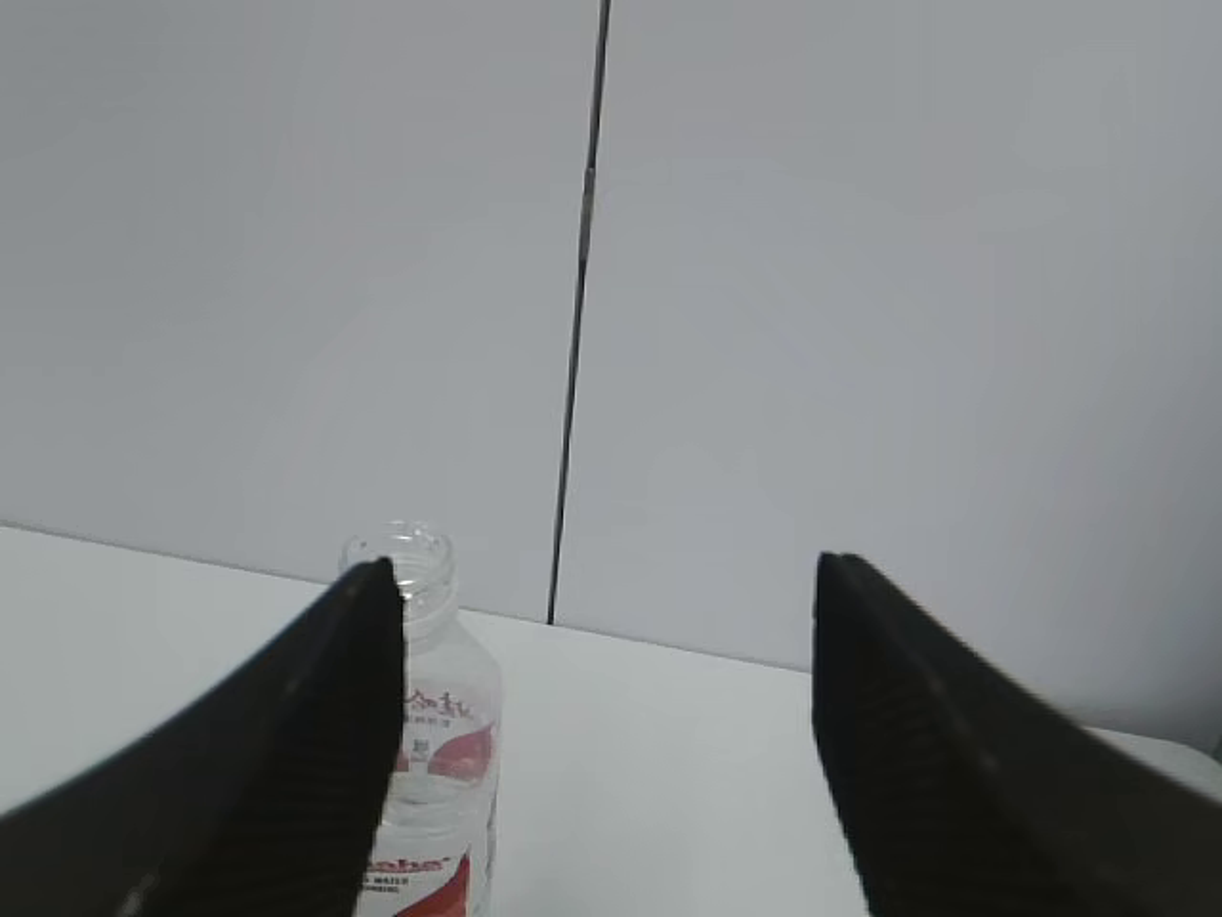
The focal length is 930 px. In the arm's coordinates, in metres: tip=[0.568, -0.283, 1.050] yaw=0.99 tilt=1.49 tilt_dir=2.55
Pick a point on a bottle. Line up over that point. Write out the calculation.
Bottle: pixel (436, 767)
Spot straight below the gripper: below the image
Error right in the image ≈ -0.021 m
Error up in the image ≈ 0.089 m
Image right, in the arm's axes = (cos(yaw), sin(yaw)) = (cos(0.99), sin(0.99)) = (0.549, 0.836)
Image up, in the arm's axes = (-sin(yaw), cos(yaw)) = (-0.836, 0.549)
Move = error right × image right + error up × image up = -0.021 × (0.549, 0.836) + 0.089 × (-0.836, 0.549) = (-0.086, 0.031) m
New position = tip + move = (0.568, -0.283) + (-0.086, 0.031) = (0.482, -0.252) m
Length of the move = √((-0.086)² + 0.031²) = 0.091 m
Lined up before moving (within 0.02 m)? 0.091 ≥ 0.02, so no
